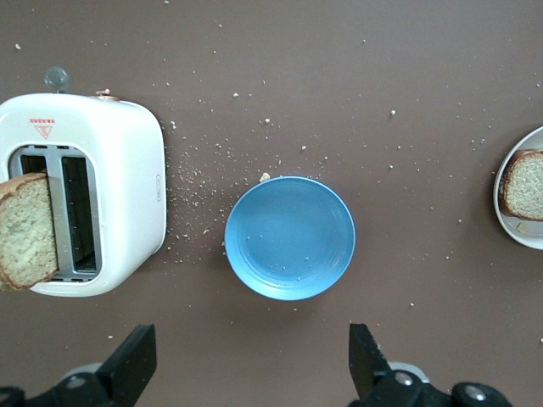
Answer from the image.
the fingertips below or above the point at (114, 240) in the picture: below
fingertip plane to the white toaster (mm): 192
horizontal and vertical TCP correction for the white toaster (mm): left: 155, then up: 86
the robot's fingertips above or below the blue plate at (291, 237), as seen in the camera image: below
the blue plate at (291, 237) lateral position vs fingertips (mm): right: 37
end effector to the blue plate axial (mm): 353
